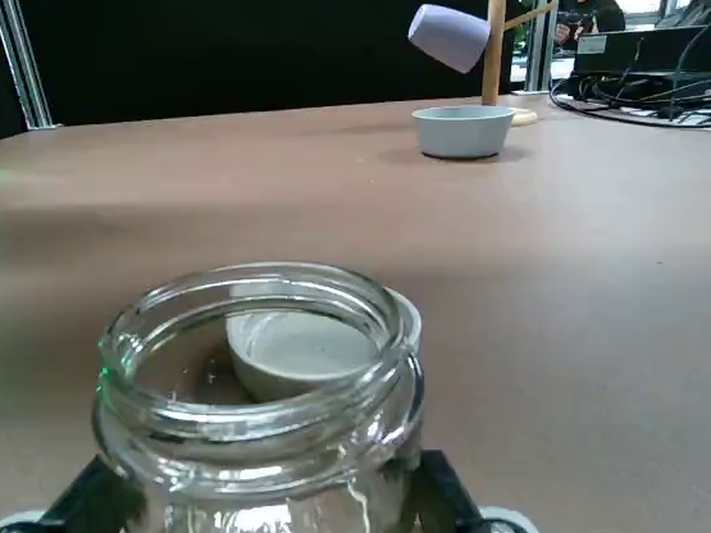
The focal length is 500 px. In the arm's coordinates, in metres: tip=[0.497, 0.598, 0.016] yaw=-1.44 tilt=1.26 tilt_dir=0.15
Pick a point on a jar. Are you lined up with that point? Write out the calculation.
Jar: pixel (285, 491)
Where the gripper would land if it went straight down: (279, 488)
Error right in the image ≈ 0.006 m
Error up in the image ≈ -0.035 m
Image right, in the arm's axes = (cos(yaw), sin(yaw)) = (cos(-1.44), sin(-1.44)) = (0.130, -0.991)
Image up, in the arm's axes = (-sin(yaw), cos(yaw)) = (0.991, 0.130)
Move = error right · image right + error up · image up = 0.006 · (0.130, -0.991) + (-0.035) · (0.991, 0.130) = (-0.034, -0.010) m
New position = tip + move = (0.497, 0.598) + (-0.034, -0.010) = (0.463, 0.588) m
Distance to move = √((-0.034)² + (-0.010)²) = 0.035 m
Lined up (within 0.02 m)? 0.035 ≥ 0.02, so no
